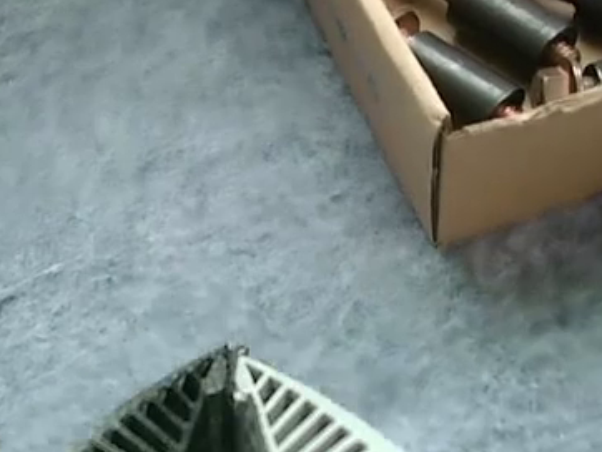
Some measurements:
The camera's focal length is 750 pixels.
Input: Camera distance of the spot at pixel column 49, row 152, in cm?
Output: 23.7
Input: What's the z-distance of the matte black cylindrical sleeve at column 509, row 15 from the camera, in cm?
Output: 21.4
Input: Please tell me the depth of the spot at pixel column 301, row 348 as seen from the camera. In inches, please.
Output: 7.3
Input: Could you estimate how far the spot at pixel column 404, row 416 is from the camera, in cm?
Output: 17.3
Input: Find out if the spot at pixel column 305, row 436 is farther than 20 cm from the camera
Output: No
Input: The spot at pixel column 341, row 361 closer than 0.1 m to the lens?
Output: No
